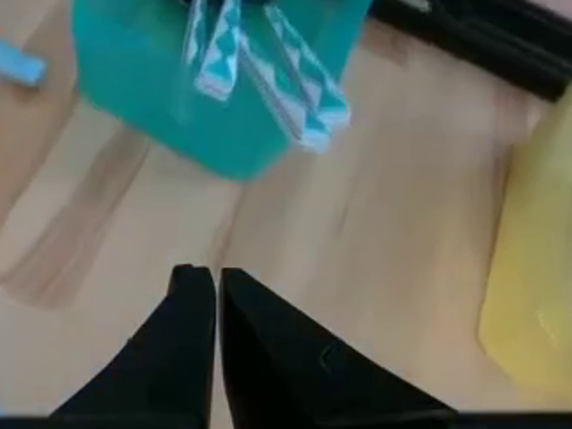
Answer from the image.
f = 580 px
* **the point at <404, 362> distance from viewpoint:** 0.296 metres
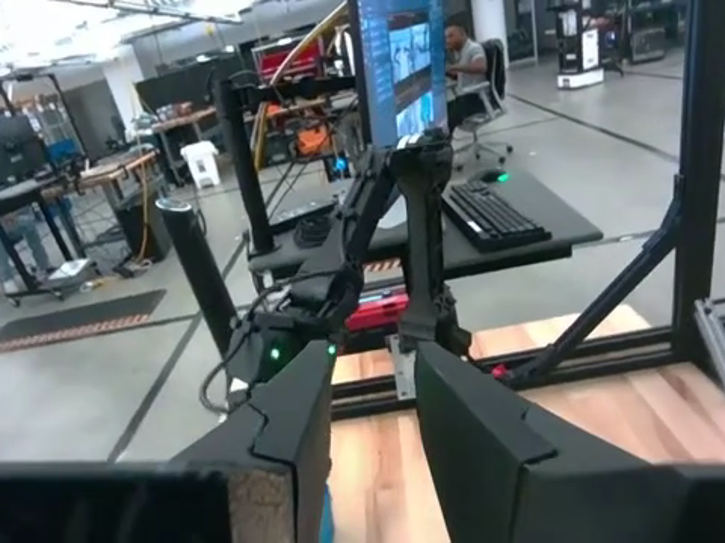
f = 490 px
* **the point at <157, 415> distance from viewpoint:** 2.320 metres
